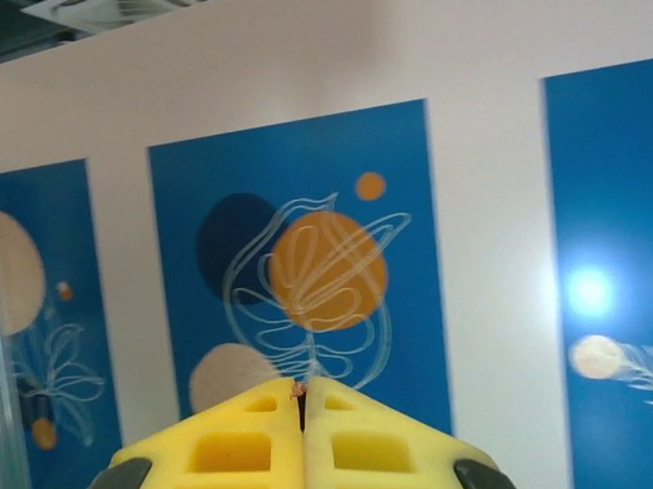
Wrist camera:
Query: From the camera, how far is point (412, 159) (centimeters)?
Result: roughly 59.5 centimeters
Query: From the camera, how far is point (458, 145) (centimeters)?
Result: roughly 57.5 centimeters
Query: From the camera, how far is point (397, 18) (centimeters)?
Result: roughly 58.0 centimeters
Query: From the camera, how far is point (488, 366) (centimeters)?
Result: roughly 59.5 centimeters
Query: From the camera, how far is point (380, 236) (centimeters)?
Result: roughly 61.9 centimeters
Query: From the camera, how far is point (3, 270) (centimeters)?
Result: roughly 86.1 centimeters
